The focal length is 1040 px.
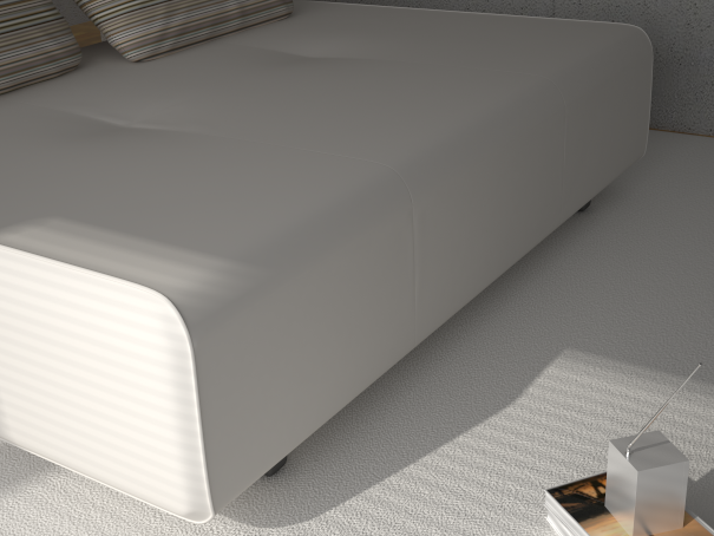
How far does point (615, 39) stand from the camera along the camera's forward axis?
120 inches

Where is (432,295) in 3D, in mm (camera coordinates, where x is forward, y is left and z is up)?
(2255, -162, -59)

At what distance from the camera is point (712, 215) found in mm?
3137

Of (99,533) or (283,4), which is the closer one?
(99,533)

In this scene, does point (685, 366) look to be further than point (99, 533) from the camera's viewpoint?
Yes

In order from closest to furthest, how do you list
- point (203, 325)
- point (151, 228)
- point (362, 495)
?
point (203, 325) → point (151, 228) → point (362, 495)

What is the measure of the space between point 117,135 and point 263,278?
0.83 metres

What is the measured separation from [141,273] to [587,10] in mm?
2721

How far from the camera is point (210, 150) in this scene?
2234 mm

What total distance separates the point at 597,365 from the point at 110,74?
155 cm

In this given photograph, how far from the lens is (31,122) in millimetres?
2504

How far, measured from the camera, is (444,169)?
7.24ft

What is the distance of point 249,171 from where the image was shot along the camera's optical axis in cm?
209

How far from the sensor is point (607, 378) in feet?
7.59

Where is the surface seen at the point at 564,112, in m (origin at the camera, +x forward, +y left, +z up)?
(2.69, -0.53, 0.40)

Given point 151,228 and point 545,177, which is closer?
point 151,228

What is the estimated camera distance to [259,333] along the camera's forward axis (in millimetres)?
1743

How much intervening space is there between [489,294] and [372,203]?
799 mm

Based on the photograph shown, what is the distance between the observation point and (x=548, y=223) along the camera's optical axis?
274 cm

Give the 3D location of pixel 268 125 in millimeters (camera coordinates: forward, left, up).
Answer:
(2383, 203, 327)

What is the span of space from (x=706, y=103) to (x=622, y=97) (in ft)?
2.98

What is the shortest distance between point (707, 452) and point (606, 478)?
334mm

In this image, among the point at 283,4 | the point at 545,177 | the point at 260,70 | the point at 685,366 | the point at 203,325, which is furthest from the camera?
the point at 283,4
